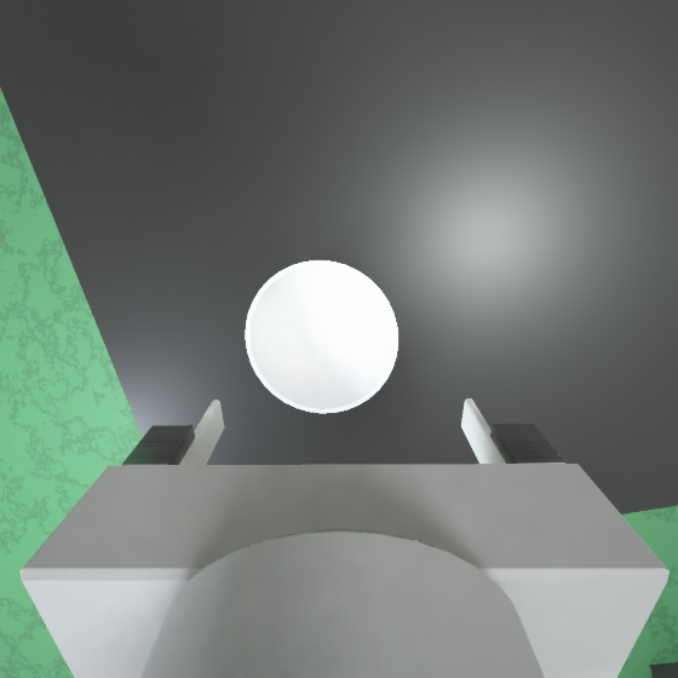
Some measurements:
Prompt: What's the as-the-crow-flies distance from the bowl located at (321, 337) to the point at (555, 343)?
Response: 156 millimetres

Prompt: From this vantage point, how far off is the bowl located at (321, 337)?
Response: 253 millimetres

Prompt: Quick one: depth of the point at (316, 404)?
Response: 239 millimetres

